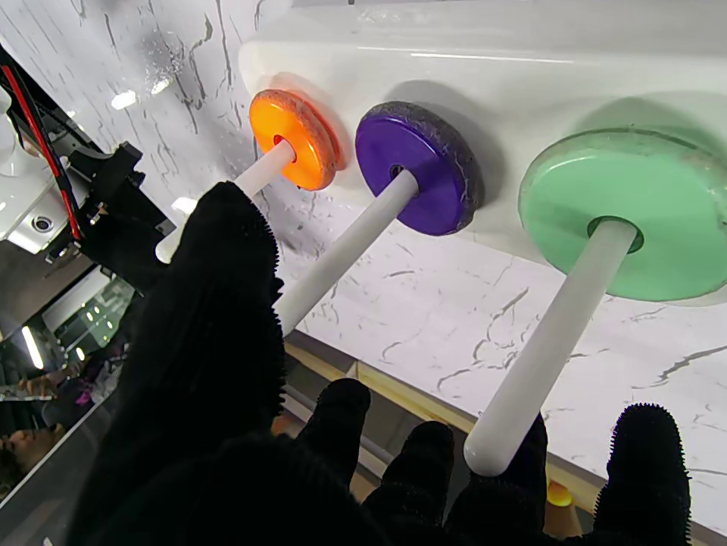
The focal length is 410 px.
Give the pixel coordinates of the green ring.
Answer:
(639,213)

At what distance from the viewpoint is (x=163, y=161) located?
53.7 cm

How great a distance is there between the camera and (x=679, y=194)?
90mm

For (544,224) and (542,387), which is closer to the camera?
(542,387)

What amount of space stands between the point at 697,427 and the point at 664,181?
21.4 centimetres

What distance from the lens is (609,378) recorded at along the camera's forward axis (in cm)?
24.8

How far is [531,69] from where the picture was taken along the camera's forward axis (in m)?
0.109

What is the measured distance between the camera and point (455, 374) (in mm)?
424

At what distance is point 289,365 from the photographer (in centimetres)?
102.9

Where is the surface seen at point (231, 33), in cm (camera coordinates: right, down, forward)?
(-7.5, -13.8, 24.8)

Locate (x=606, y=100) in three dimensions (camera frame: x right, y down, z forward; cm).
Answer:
(6.1, -4.3, 10.1)

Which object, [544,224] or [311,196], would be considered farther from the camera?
[311,196]

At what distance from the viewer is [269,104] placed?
0.604ft

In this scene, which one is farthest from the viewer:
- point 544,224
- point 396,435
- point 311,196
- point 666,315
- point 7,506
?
point 7,506

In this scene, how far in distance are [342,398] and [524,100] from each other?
0.111 meters

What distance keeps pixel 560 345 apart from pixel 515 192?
0.066 m

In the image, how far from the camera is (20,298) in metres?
1.721

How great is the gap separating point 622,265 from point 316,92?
5.28 inches
